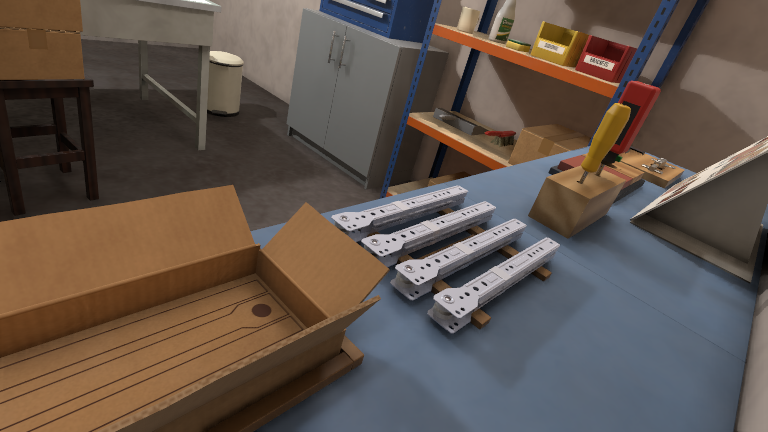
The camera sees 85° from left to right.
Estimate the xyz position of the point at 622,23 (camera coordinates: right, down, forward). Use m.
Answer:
(1.002, -0.809, 1.779)

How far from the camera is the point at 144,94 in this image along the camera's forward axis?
9.060ft

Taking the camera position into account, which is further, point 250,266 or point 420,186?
point 420,186

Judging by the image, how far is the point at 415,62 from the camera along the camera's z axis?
219.8 centimetres

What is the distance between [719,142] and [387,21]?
158.2cm

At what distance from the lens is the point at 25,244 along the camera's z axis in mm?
275

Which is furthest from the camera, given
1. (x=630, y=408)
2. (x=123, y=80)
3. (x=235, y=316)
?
(x=123, y=80)

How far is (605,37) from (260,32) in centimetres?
271.7

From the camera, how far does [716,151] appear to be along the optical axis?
1.653 m

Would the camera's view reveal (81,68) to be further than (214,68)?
No

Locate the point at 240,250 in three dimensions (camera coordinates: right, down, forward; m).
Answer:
(-0.124, 0.030, 0.367)

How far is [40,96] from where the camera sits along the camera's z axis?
1439 mm

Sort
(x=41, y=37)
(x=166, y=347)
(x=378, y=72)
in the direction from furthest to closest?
(x=378, y=72) > (x=41, y=37) > (x=166, y=347)

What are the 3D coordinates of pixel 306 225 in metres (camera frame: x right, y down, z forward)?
(-0.069, 0.008, 0.378)

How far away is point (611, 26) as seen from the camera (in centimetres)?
180.9

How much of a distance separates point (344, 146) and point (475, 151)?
89.0 centimetres

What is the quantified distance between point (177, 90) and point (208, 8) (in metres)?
1.307

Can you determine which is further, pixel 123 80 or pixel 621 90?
pixel 123 80

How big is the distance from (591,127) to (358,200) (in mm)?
1198

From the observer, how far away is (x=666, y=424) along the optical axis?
0.365 m

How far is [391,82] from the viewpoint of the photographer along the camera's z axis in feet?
7.048

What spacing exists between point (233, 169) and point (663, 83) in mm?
2039

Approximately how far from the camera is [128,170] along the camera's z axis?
200.0 centimetres
